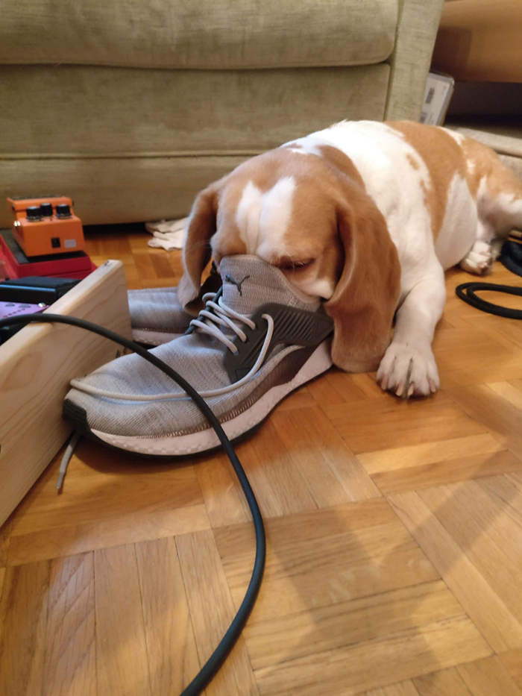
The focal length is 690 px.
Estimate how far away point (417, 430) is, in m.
0.653
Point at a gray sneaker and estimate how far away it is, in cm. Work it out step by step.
Pixel: (215, 363)
Edges: (88, 435), (321, 305)
Apparent size = √((321 − 88)² + (435 − 305)²) = 267 px
Actual size ≈ 25.0 cm
Depth = focal length × actual size ÷ apparent size = 690 × 25.0 ÷ 267 = 64.6 cm
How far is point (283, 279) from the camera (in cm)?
67.5
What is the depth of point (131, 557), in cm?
51.7
